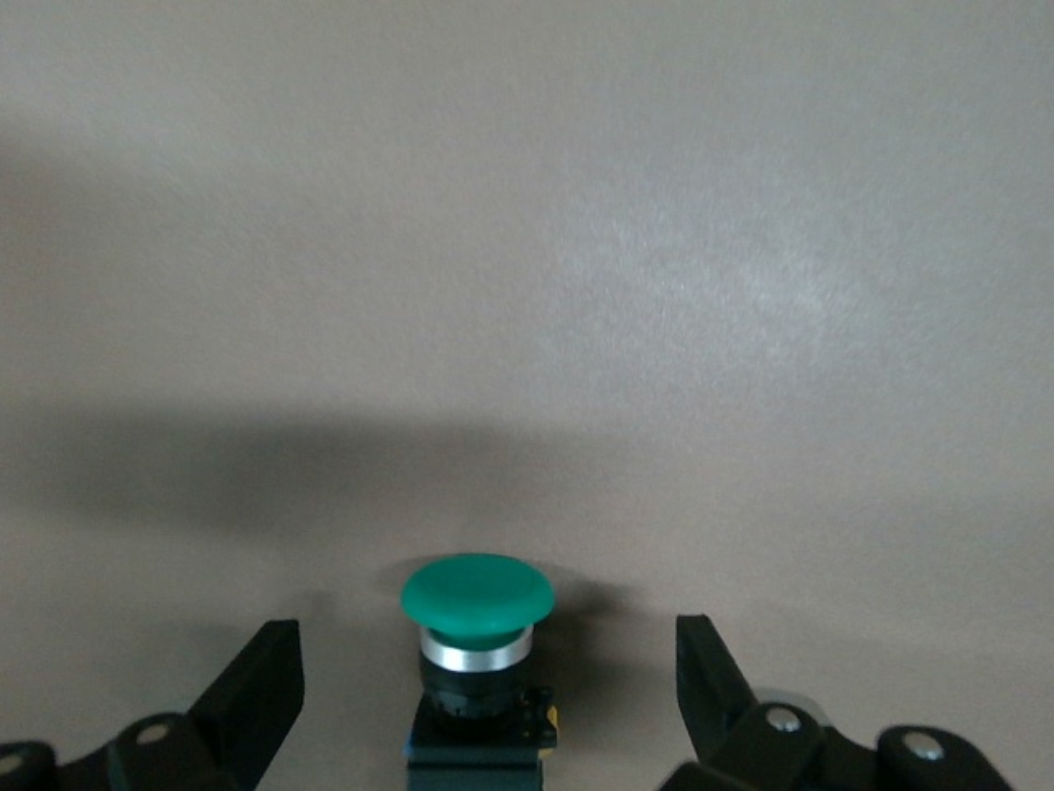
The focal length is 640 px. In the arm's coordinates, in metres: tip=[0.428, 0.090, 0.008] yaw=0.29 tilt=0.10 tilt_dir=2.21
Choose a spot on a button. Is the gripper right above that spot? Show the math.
Button: at (478, 602)
Spot straight below the gripper: (489, 630)
Gap right in the image ≈ -0.001 m
Gap up in the image ≈ 0.012 m
Image right, in the arm's axes = (cos(yaw), sin(yaw)) = (cos(0.29), sin(0.29)) = (0.958, 0.286)
Image up, in the arm's axes = (-sin(yaw), cos(yaw)) = (-0.286, 0.958)
Move = gap right · image right + gap up · image up = -0.001 · (0.958, 0.286) + 0.012 · (-0.286, 0.958) = (-0.004, 0.011) m
Goal = tip + move = (0.428, 0.090) + (-0.004, 0.011) = (0.424, 0.101) m
Distance to move = √((-0.004)² + 0.011²) = 0.012 m
Lined up (within 0.02 m)? 0.012 < 0.02, so yes
